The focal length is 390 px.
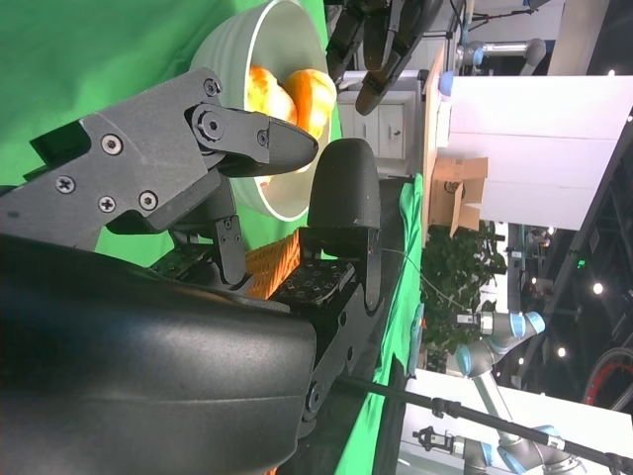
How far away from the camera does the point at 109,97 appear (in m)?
0.279

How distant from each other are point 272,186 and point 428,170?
6.563 feet

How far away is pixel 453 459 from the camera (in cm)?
139.6

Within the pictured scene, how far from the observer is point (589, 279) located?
522.8cm

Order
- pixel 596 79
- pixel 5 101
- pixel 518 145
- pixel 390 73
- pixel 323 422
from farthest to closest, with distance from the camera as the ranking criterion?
1. pixel 518 145
2. pixel 596 79
3. pixel 323 422
4. pixel 390 73
5. pixel 5 101

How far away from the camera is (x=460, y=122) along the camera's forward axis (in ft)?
7.976

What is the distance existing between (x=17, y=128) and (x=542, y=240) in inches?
247.22

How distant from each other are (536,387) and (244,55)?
6013 mm

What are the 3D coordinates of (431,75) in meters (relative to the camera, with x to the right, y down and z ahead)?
(0.565, -0.825, 1.958)

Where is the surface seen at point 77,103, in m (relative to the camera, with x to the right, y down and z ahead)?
(-0.165, -0.090, 0.257)

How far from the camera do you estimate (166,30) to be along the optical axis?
12.75 inches

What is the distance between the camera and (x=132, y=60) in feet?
0.966

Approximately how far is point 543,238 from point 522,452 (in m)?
4.826

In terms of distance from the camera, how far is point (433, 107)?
6.801ft

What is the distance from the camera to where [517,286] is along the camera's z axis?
5.497 metres

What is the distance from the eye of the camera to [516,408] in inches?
67.11

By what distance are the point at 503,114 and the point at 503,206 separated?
707mm

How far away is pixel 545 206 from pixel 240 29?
9.462 feet

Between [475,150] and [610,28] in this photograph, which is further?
[610,28]

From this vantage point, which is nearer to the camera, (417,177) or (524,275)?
(417,177)

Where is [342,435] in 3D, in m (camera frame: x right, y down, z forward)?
(0.047, 0.441, 0.843)

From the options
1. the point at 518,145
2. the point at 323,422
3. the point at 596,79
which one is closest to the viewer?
the point at 323,422

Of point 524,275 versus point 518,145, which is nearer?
point 518,145
